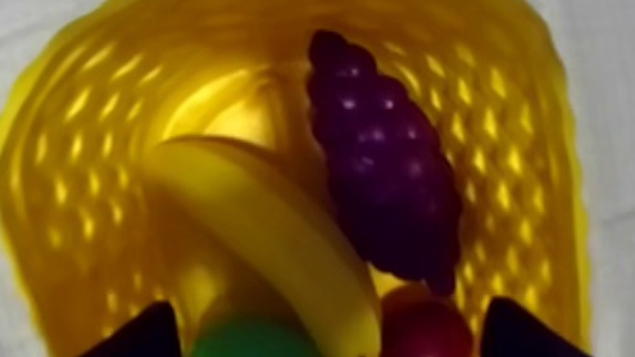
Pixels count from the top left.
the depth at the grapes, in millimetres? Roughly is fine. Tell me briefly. Around 191 millimeters.
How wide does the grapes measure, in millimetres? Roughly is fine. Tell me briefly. Close to 48 millimeters.
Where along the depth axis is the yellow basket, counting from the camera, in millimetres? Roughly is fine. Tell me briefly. Close to 147 millimeters.
